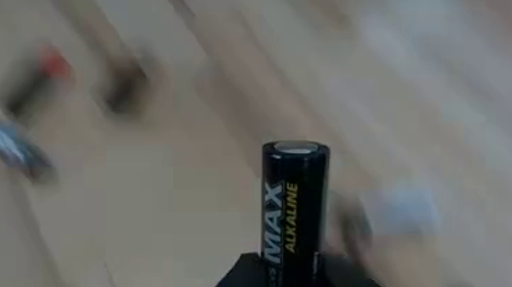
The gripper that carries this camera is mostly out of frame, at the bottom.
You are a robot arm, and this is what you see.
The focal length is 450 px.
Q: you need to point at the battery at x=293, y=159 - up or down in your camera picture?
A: Needs to go up.
